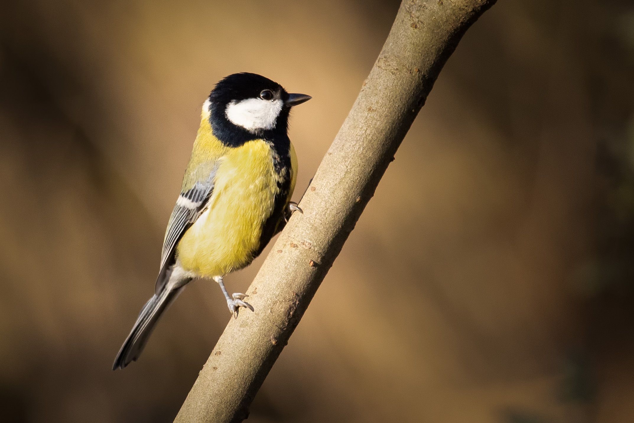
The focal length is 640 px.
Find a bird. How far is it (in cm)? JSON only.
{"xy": [226, 197], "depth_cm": 24.5}
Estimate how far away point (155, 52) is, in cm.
32.0
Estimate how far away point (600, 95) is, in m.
0.318
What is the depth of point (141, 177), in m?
0.326
